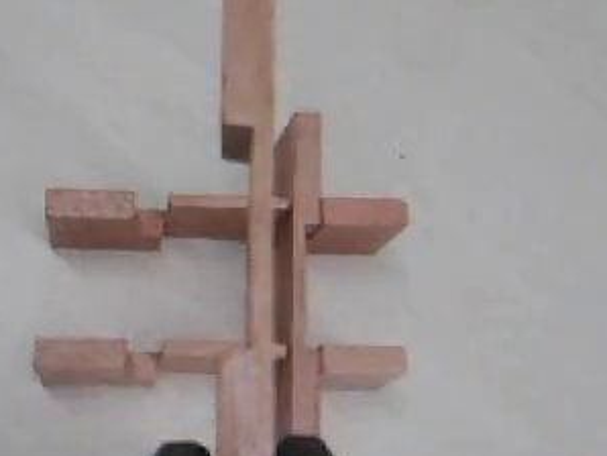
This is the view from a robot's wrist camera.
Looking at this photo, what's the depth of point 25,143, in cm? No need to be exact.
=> 23 centimeters
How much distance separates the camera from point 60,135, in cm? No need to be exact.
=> 23 centimeters
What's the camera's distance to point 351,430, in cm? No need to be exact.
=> 22 centimeters
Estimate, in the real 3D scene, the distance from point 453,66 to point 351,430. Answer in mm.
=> 93 millimeters
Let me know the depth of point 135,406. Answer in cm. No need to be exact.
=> 21 centimeters
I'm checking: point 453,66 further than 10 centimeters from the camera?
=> Yes
